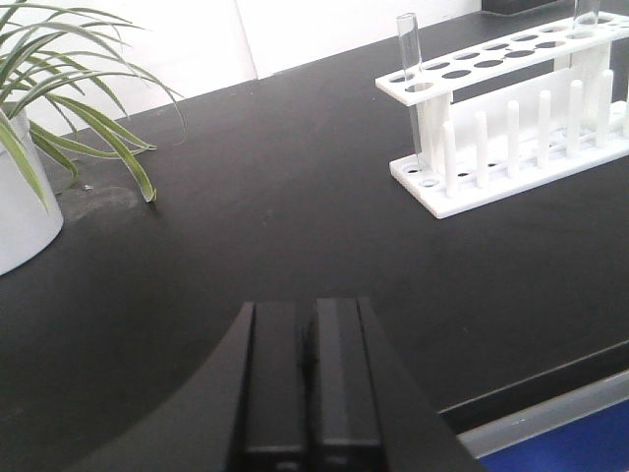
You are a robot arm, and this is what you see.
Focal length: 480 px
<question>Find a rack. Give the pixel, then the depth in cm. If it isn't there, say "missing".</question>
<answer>(496, 188), 40.1 cm</answer>
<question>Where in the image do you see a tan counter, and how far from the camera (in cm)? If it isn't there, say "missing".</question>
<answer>missing</answer>
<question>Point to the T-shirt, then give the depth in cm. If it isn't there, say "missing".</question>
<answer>missing</answer>
